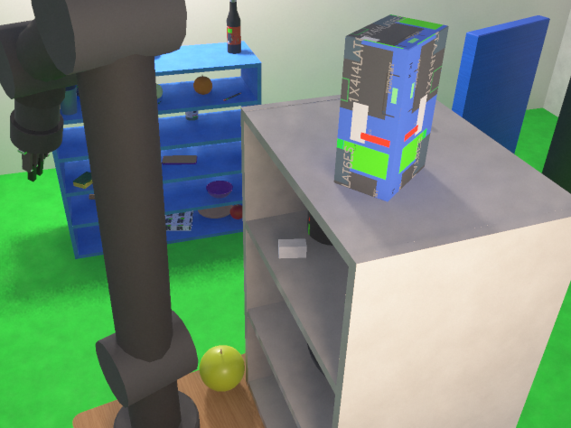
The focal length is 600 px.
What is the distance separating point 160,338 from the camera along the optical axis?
2.786 ft

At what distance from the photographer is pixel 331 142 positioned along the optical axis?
0.734 m

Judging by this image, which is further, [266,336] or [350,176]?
[266,336]

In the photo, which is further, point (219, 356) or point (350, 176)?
point (219, 356)

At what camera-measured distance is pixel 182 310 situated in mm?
2480

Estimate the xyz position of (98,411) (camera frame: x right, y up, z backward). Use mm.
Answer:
(-327, -346, -1055)

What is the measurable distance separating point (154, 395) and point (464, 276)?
0.531m

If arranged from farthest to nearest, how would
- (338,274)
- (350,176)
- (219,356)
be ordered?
(219,356), (338,274), (350,176)

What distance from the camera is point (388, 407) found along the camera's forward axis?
26.66 inches

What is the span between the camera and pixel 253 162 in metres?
0.852

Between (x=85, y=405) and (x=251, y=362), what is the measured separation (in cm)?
124.4

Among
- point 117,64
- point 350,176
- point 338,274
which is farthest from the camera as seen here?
point 338,274

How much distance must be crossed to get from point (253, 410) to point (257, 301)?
0.213 meters

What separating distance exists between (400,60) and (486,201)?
18.5 cm

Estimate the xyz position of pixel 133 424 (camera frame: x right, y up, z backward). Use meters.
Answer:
(-0.245, -0.339, -0.966)

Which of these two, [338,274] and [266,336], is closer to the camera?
[338,274]

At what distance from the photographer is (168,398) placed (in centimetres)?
93.2

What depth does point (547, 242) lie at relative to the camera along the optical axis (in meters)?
0.616

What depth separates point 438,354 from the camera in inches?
25.82

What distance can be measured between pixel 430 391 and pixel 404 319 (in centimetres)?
14.0

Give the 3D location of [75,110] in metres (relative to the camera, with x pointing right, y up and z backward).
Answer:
(-0.851, 0.419, -2.433)

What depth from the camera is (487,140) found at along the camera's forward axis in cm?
74.8

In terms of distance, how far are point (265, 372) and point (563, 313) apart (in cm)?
185.9
